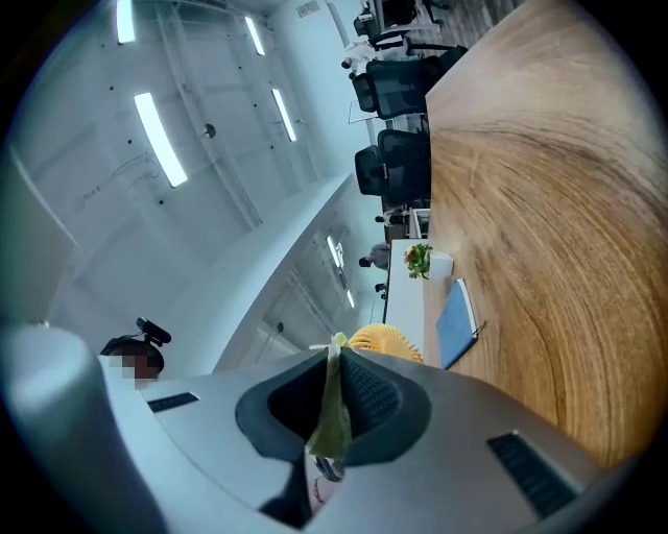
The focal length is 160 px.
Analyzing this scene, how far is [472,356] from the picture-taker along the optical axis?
220 mm

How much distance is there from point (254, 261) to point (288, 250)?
545 millimetres

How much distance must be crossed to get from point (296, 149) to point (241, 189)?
7.478ft

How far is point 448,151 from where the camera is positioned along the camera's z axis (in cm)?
32.9

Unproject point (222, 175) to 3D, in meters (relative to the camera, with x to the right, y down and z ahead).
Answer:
(-1.983, -1.642, 2.131)

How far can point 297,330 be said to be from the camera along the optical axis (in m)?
4.30

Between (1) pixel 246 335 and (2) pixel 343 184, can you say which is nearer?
(1) pixel 246 335

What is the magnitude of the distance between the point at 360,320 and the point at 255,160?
586.5 cm

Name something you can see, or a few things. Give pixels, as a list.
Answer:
- pale yellow cloth (332, 417)

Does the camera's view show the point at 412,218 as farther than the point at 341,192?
No

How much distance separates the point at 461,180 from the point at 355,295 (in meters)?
6.20

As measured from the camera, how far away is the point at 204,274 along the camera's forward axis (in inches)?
84.94

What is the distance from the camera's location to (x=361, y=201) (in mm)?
4744

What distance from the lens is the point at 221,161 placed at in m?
2.06

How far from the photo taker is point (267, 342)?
3.18m

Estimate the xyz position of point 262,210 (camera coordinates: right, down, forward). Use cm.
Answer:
(-161.0, -129.7, 307.1)

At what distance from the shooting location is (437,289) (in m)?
0.57

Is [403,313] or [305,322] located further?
[305,322]
